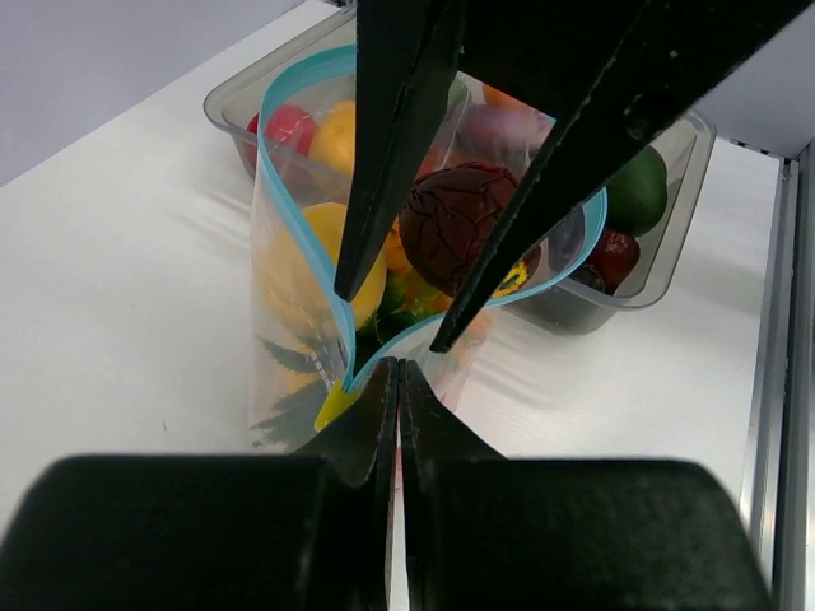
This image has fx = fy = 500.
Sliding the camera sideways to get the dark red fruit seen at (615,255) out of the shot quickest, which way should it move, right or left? Left.
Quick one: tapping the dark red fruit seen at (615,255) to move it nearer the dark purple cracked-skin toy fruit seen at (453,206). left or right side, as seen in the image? Right.
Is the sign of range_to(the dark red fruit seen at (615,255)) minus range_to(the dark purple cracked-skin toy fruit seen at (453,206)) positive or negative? Positive.
